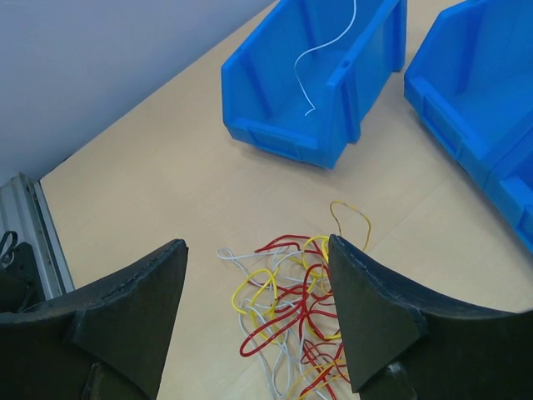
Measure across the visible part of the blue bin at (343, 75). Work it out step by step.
True size ~ 20.6 cm
Opposite edges: (222, 84), (384, 84)
Size in the image = 384 - 222 = 162 px
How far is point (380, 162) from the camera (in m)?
0.38
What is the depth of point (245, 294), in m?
0.34
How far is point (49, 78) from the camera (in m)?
0.56
